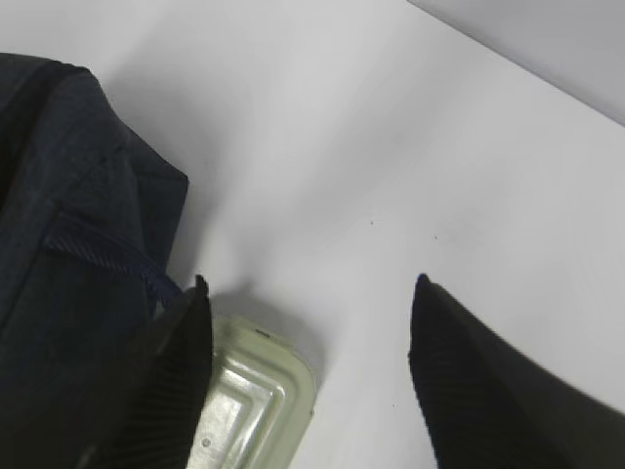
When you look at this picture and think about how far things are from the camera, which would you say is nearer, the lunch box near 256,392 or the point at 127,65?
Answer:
The lunch box near 256,392, it seems.
